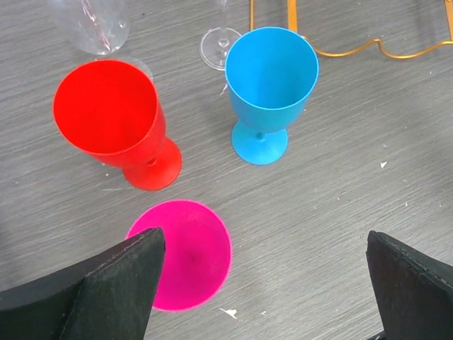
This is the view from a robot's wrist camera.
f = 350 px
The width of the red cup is 82 mm.
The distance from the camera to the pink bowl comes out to 304 mm.
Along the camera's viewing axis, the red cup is 341 mm out.
